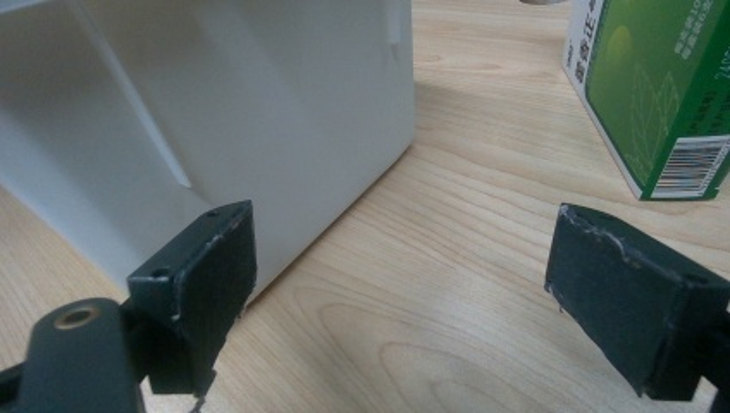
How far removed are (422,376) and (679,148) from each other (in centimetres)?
13.2

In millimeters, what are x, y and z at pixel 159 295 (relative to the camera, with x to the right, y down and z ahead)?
(-34, 14, 61)

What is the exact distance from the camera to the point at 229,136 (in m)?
0.12

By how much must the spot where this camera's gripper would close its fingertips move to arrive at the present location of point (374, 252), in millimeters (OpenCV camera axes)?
(-4, 12, 53)

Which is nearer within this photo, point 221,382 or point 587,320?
point 587,320

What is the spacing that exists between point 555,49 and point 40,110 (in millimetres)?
315

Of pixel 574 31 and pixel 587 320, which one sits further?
pixel 574 31

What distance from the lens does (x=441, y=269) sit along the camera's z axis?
0.504 feet

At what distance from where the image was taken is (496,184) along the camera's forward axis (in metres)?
0.19

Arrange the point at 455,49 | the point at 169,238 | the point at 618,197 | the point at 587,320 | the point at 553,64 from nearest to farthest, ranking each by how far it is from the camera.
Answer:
the point at 587,320 → the point at 169,238 → the point at 618,197 → the point at 553,64 → the point at 455,49

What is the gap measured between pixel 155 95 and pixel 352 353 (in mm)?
102

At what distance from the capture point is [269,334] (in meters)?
0.14

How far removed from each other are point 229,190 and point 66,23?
0.06 meters

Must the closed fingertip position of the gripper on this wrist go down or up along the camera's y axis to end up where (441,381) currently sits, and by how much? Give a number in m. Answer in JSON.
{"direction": "down", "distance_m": 0.049}

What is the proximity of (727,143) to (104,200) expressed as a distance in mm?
209

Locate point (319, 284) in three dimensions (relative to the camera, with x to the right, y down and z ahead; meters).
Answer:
(-0.018, 0.032, 0.157)

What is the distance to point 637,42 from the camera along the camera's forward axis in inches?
6.30

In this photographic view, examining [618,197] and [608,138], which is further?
[608,138]

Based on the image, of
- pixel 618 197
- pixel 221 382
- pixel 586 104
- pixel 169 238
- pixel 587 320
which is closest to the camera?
pixel 587 320

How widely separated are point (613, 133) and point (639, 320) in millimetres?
151

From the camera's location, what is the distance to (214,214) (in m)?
0.09

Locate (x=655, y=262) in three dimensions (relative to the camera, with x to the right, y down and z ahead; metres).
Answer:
(0.051, 0.010, 0.064)

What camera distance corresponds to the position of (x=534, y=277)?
0.14 metres

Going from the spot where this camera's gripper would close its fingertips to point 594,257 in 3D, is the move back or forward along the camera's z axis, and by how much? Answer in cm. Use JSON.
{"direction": "back", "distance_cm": 3.5}

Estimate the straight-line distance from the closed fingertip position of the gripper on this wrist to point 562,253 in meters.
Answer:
0.04

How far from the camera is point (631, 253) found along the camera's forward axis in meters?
0.07

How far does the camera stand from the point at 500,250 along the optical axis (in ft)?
0.51
